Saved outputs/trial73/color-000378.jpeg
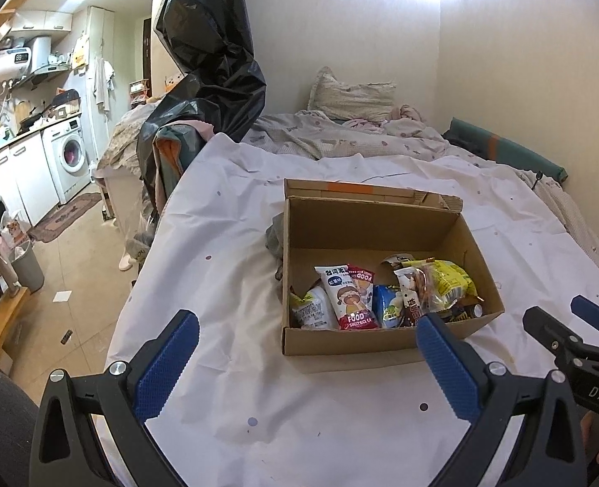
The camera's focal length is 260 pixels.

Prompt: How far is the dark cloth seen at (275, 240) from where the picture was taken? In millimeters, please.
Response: 446mm.

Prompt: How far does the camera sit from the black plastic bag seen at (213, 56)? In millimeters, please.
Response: 798mm.

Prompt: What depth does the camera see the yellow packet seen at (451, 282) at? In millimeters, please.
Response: 267mm.

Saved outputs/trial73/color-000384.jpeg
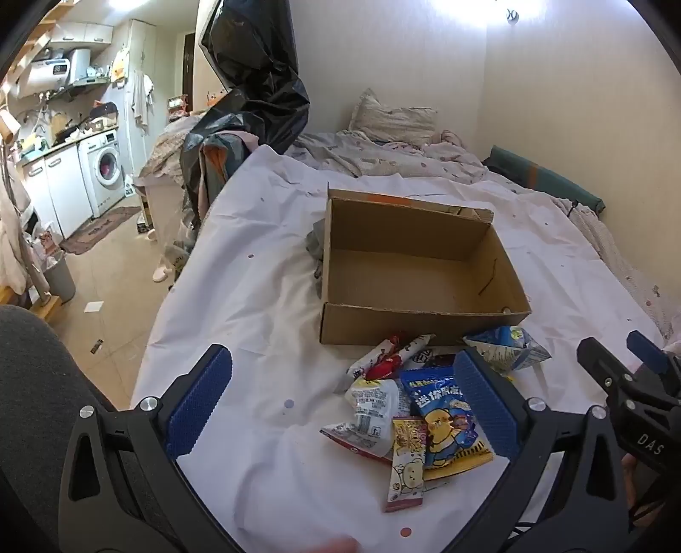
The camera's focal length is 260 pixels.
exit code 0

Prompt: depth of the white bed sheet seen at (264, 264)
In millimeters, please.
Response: 432mm.

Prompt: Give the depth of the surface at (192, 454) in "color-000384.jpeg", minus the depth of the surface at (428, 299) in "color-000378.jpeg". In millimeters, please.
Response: -81mm.

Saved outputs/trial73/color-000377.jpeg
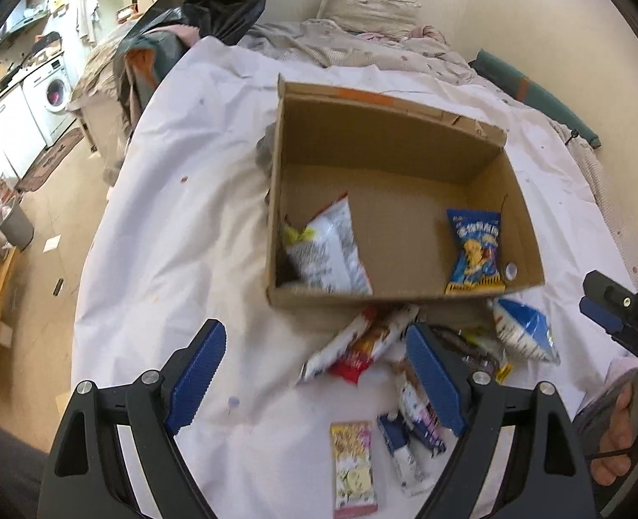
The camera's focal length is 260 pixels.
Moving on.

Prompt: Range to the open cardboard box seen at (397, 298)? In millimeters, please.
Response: 176mm.

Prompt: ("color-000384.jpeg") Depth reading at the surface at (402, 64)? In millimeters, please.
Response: 1299mm.

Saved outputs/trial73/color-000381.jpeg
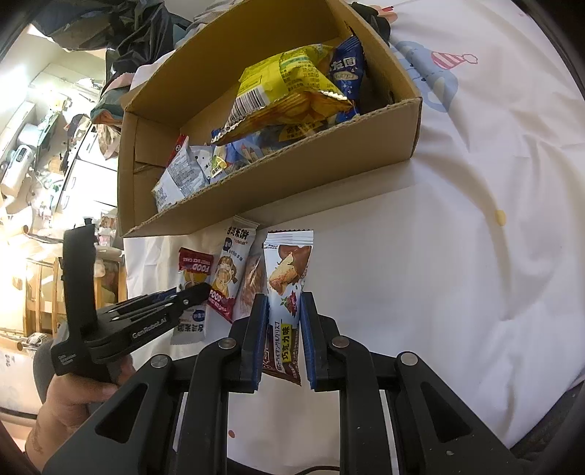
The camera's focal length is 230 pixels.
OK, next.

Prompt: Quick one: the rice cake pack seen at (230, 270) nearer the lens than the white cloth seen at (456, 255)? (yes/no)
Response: No.

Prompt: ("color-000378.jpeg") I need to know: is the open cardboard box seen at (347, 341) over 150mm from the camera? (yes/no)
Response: Yes.

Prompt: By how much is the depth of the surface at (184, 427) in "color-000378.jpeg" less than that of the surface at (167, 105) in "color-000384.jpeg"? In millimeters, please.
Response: 2154mm.

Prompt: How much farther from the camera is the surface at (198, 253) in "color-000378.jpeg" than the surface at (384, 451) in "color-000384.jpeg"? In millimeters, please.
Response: 219mm.

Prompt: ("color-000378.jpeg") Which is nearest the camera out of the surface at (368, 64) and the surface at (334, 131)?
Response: The surface at (334, 131).

